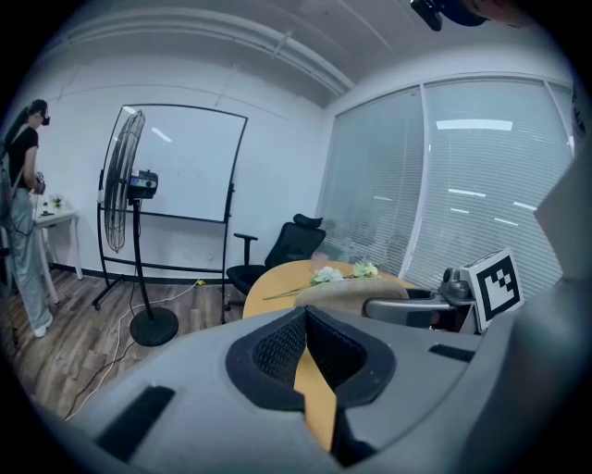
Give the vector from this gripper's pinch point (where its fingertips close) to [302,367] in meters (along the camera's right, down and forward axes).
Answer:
(-0.001, 0.191, 0.098)

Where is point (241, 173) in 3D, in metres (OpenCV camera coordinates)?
(-0.595, -0.667, 1.321)

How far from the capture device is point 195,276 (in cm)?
135.1

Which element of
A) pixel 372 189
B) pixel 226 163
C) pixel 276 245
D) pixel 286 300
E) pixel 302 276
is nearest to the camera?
pixel 286 300

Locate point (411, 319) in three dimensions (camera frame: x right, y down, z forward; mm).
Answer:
(121, 89, 114)

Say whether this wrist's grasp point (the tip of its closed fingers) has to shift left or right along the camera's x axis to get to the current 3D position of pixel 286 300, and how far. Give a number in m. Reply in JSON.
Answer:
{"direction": "left", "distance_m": 0.049}

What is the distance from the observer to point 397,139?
851mm

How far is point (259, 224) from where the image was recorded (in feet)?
4.953

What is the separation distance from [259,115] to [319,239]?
152.2 cm

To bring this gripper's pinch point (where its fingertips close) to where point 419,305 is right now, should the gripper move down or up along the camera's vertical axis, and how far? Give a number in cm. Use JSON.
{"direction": "down", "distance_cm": 1.9}

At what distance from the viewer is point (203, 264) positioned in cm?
135.9

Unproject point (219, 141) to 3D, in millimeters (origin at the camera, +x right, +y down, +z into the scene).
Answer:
(-611, -743, 865)

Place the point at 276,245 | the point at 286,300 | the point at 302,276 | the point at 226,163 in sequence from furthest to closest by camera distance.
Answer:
the point at 276,245 → the point at 226,163 → the point at 302,276 → the point at 286,300

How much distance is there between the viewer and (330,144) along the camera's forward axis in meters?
1.489

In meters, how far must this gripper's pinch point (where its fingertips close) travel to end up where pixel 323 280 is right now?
0.392

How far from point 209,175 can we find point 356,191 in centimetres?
124.0

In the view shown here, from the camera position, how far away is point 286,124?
137.9cm

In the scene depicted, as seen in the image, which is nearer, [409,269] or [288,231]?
[409,269]

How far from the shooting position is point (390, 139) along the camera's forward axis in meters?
0.897

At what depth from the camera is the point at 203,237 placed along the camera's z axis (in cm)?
130.1

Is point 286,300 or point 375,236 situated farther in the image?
point 375,236

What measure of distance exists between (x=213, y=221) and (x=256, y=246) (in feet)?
2.065

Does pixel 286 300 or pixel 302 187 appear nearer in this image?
pixel 286 300

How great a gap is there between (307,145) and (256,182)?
78.4cm

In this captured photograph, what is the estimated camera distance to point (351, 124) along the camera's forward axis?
4.060ft

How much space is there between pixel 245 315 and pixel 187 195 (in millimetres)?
1031

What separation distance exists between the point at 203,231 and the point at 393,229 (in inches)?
67.86
